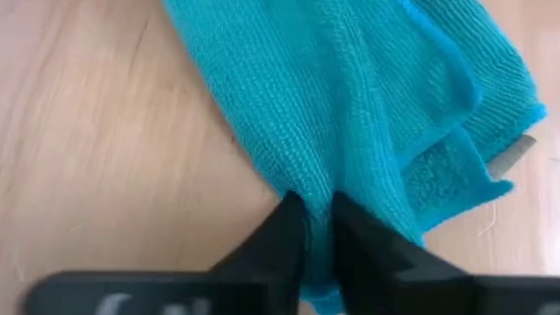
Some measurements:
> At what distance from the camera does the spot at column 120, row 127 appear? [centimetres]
Approx. 8.8 cm.
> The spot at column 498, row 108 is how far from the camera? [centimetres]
Approx. 12.3 cm.
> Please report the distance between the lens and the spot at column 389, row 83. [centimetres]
Approx. 11.8 cm.
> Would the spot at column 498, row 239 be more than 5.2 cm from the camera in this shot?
Yes.
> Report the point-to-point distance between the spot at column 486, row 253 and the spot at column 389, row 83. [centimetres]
Approx. 7.4 cm.
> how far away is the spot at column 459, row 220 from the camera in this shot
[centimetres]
Approx. 11.6 cm.
